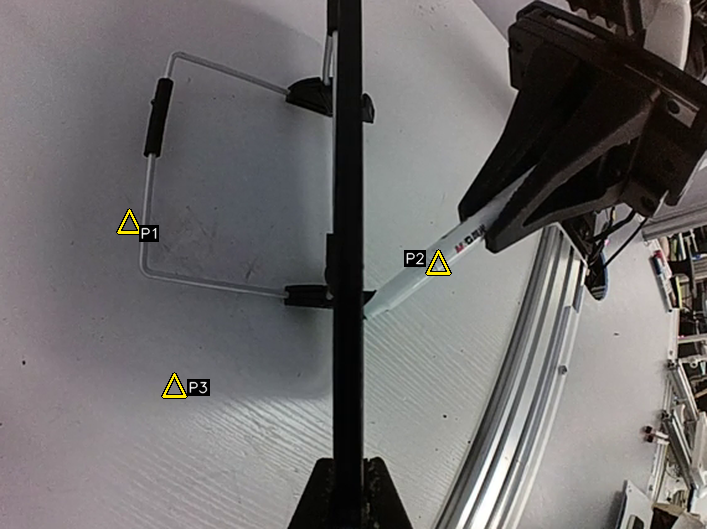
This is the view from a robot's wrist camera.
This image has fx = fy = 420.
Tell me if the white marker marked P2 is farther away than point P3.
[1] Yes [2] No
2
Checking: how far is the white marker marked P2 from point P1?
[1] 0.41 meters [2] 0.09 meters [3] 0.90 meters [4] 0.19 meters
4
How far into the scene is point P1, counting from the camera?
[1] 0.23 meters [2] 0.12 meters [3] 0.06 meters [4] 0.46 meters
1
